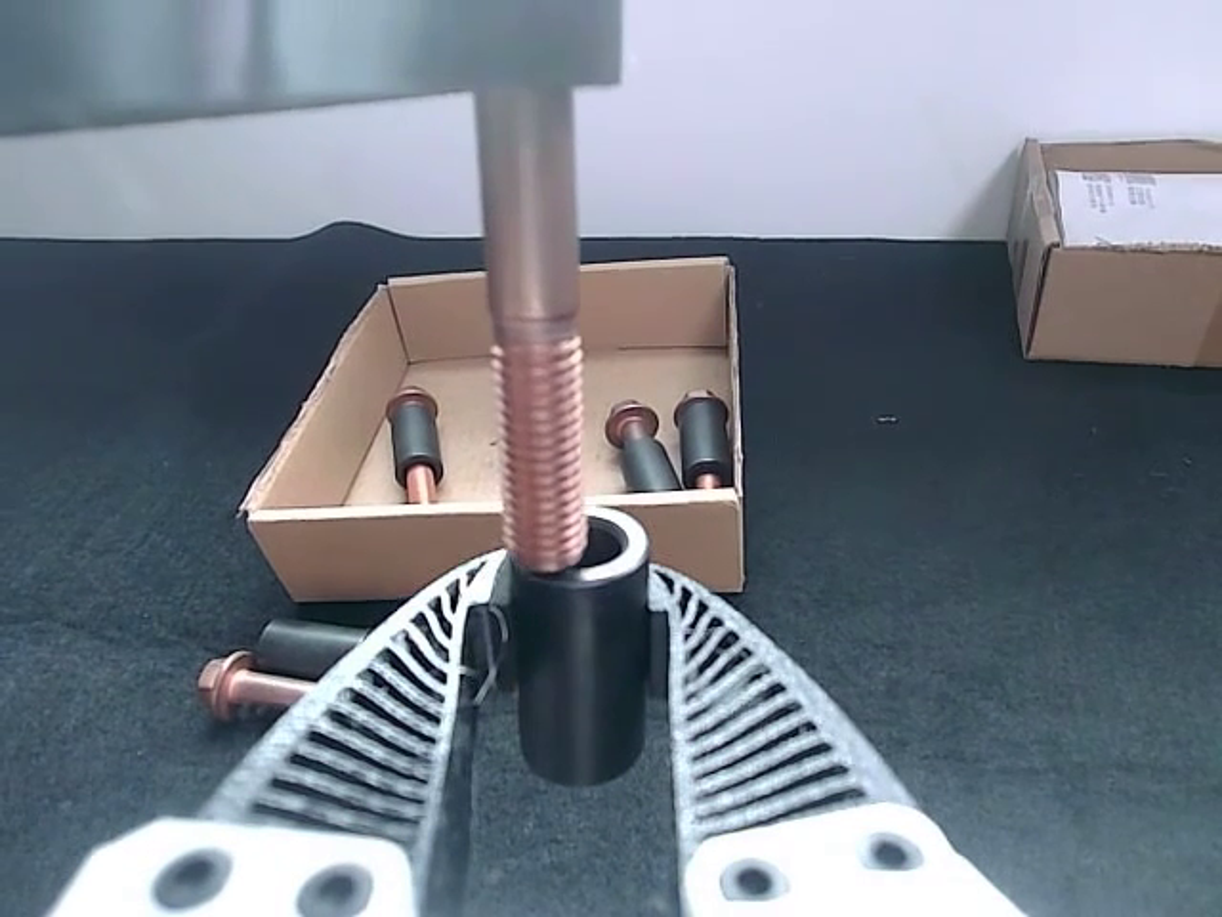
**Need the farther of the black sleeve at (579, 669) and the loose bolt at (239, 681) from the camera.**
The loose bolt

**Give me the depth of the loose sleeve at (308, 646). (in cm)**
About 26.4 centimetres

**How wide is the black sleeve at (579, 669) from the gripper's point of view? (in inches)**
About 0.8 inches

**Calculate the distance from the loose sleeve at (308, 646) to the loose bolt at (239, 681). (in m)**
About 0.023 metres

